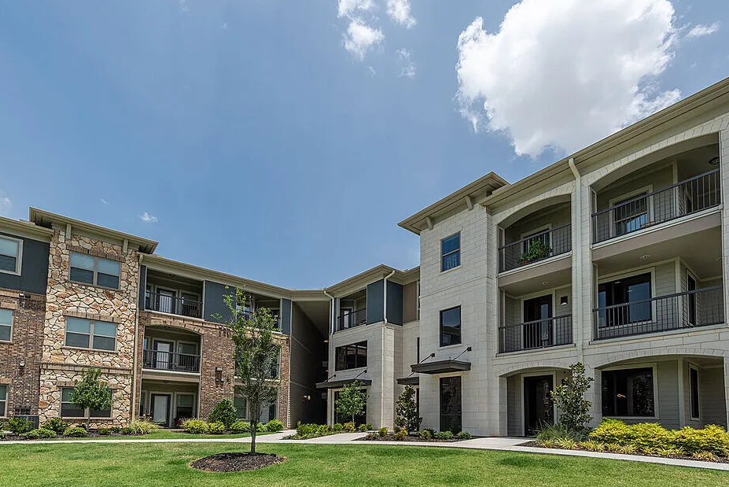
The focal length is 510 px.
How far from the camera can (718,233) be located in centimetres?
1338

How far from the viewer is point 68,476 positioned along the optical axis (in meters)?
9.70

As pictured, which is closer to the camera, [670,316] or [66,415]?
[670,316]

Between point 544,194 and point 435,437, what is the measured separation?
30.1ft

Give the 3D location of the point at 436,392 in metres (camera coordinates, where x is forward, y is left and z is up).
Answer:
(19.97, -2.84, -5.84)

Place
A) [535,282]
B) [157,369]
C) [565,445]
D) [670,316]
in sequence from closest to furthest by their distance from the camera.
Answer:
1. [565,445]
2. [670,316]
3. [535,282]
4. [157,369]

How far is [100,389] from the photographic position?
787 inches

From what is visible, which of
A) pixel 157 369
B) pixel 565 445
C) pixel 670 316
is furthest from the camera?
pixel 157 369

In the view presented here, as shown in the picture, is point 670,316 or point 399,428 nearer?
point 670,316

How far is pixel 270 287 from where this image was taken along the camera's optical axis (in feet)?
91.9

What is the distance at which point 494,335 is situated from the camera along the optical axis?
18523mm

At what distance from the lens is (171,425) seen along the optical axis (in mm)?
24888

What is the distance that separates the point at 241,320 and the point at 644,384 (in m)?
12.3

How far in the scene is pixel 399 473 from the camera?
31.4ft

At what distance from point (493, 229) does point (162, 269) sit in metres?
15.5

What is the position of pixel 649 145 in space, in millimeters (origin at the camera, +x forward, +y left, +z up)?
(14806, -8222, 2813)

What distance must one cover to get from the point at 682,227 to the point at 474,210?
7.69 m

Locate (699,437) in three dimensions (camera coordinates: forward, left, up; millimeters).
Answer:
(10986, -7199, -4160)

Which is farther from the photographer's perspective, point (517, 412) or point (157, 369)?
point (157, 369)

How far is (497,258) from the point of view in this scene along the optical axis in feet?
63.3

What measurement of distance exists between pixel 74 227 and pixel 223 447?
12.5 m

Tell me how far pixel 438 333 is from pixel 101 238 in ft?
49.6

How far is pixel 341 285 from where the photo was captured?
27.2m
